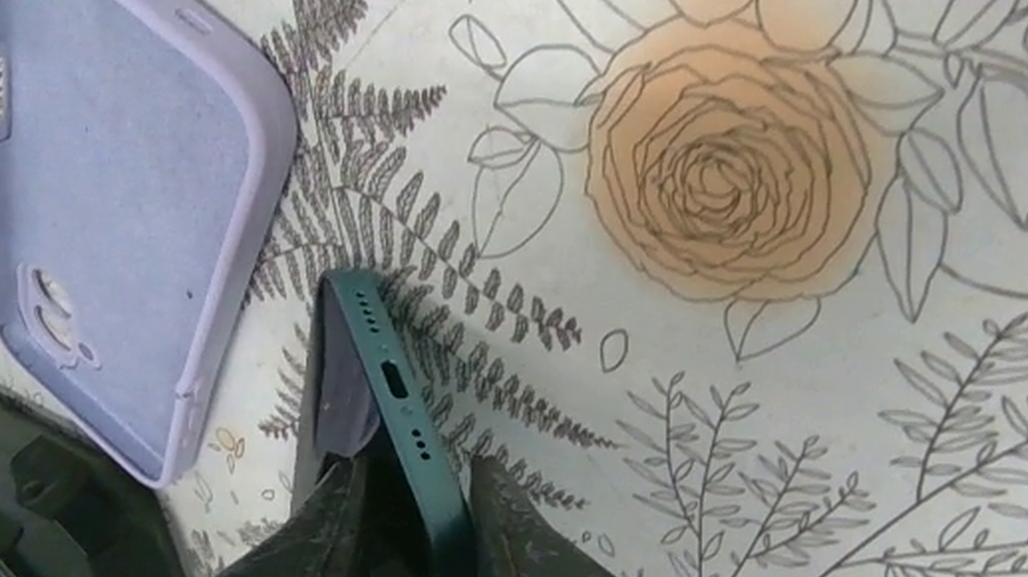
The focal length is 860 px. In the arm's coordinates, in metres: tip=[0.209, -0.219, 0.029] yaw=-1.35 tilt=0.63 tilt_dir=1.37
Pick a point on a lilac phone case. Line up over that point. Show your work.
Lilac phone case: at (132, 104)
Going straight down, the gripper lands at: (494, 404)
Gap right in the picture: about -0.087 m
Gap up in the picture: about 0.042 m
Picture right, in the arm's axes = (cos(yaw), sin(yaw)) = (cos(-1.35), sin(-1.35)) = (0.219, -0.976)
Picture up, in the arm's axes = (-sin(yaw), cos(yaw)) = (0.976, 0.219)
Move = gap right * picture right + gap up * picture up = -0.087 * (0.219, -0.976) + 0.042 * (0.976, 0.219) = (0.022, 0.094) m
Goal = tip + move = (0.209, -0.219) + (0.022, 0.094) = (0.231, -0.125) m
Length of the move = sqrt(0.022^2 + 0.094^2) = 0.097 m
Lined up to begin with (within 0.02 m)? 0.097 >= 0.02, so no
